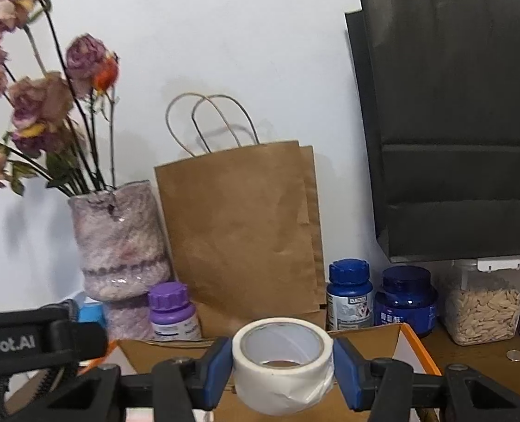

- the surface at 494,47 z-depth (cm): 29.5
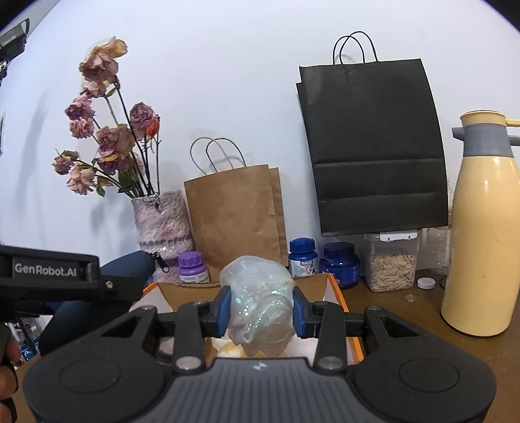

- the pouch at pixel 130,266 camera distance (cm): 18.6
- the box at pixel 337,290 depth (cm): 32.0
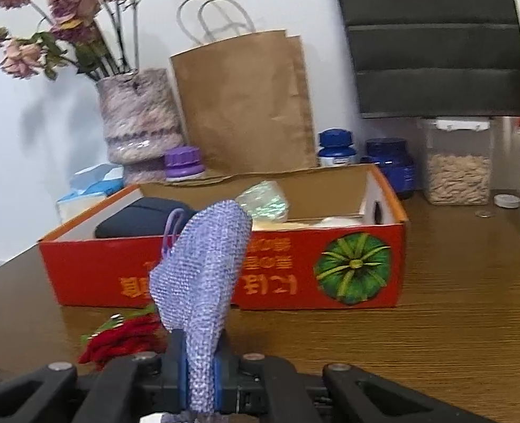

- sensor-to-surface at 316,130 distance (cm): 64.1
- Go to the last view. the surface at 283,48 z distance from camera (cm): 55.6
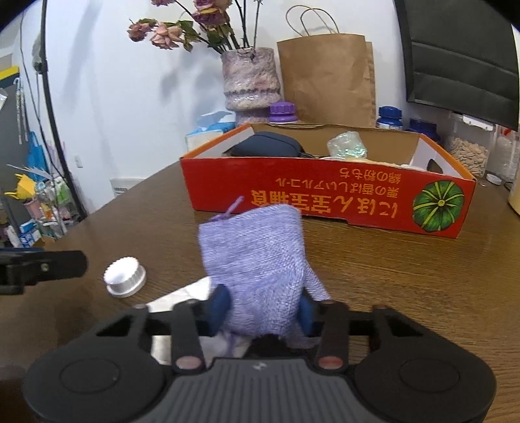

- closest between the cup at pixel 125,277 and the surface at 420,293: surface at 420,293
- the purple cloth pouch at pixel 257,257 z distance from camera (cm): 14.4
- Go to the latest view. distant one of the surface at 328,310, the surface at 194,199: surface at 194,199
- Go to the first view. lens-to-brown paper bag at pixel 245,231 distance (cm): 42.0
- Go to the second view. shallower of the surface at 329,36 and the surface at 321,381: surface at 321,381
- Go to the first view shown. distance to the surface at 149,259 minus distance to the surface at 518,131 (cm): 14.2
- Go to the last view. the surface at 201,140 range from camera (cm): 52.9
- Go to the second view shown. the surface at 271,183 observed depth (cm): 49.7
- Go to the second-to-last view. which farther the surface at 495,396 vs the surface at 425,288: surface at 425,288
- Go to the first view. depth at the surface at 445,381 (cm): 7.3
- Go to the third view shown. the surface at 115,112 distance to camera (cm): 58.1
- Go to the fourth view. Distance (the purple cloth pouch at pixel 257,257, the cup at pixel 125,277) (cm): 12.3
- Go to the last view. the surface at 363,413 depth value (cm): 3.7
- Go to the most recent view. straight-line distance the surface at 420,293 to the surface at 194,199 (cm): 26.3
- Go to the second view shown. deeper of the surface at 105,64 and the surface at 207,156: surface at 207,156
